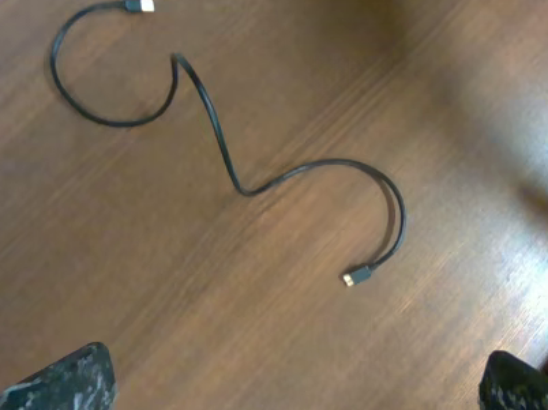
The gripper needs to line up with the small connector at column 361, row 274; what side-to-side move does that take? Right by 58 millimetres
I want to know how far the small connector at column 361, row 274 is from the camera. 463 millimetres
